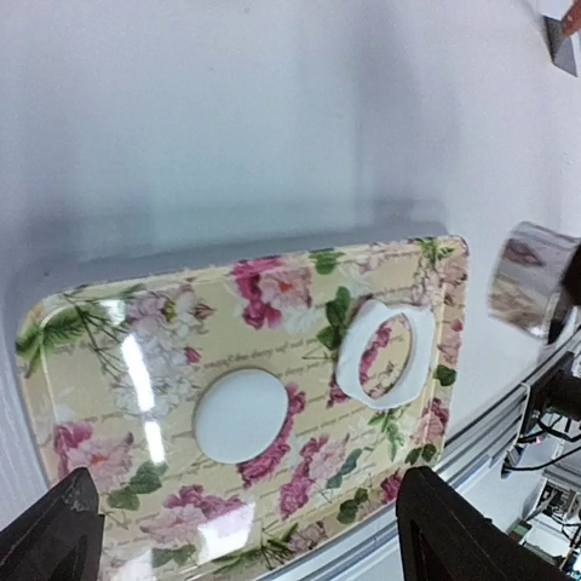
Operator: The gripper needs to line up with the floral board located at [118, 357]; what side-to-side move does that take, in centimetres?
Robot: From here, 6.0 centimetres to the left.
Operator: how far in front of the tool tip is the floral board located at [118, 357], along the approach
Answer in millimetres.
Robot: 77 millimetres from the fingertips.
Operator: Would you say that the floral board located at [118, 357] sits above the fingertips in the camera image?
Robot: Yes.
